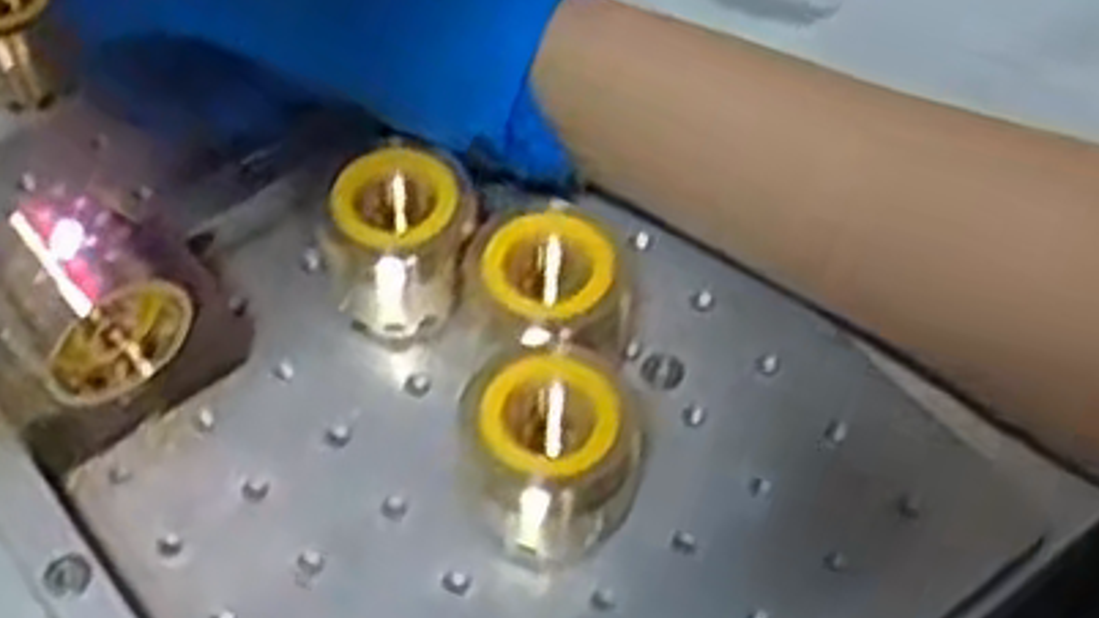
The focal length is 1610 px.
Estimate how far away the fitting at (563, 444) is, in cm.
38.4
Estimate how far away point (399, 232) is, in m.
0.402
